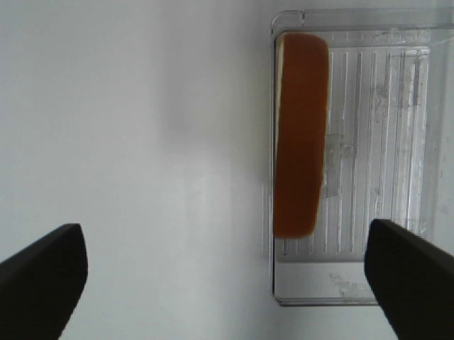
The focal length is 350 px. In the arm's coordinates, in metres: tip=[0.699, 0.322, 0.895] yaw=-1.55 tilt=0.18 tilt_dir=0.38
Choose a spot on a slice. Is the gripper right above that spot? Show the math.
Slice: at (301, 91)
Going straight down, the gripper lands at: (234, 153)
Gap right in the image ≈ 0.040 m
Gap up in the image ≈ 0.052 m
Image right, in the arm's axes = (cos(yaw), sin(yaw)) = (cos(-1.55), sin(-1.55)) = (0.021, -1.000)
Image up, in the arm's axes = (-sin(yaw), cos(yaw)) = (1.000, 0.021)
Move = gap right * image right + gap up * image up = 0.040 * (0.021, -1.000) + 0.052 * (1.000, 0.021) = (0.053, -0.039) m
New position = tip + move = (0.699, 0.322) + (0.053, -0.039) = (0.752, 0.283) m
Distance to move = sqrt(0.053^2 + (-0.039)^2) = 0.066 m
Lined up (within 0.02 m)? 0.066 >= 0.02, so no
